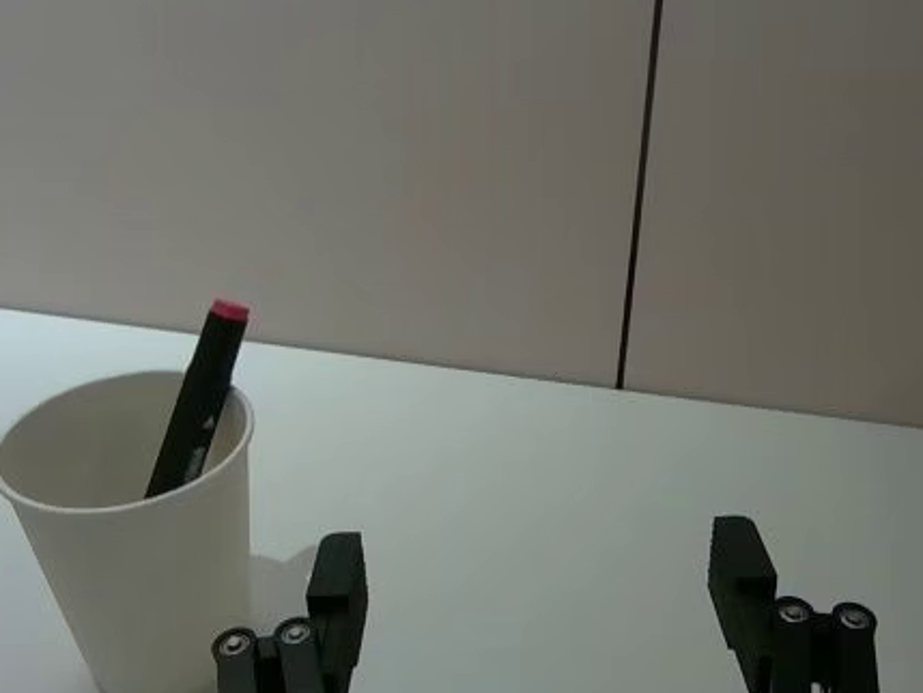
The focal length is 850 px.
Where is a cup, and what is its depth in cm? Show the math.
Location: (145, 575)
Edges: (50, 584), (245, 484)
Size in the image = √((245 − 50)² + (584 − 484)²) = 219 px
True size ≈ 7.5 cm
Distance from the camera = focal length × true size ÷ size in the image = 850 × 7.5 ÷ 219 = 29.1 cm
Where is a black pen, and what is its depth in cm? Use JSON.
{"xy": [207, 377], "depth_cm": 32.9}
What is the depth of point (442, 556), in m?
0.428
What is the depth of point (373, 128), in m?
0.508
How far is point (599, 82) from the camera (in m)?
0.471
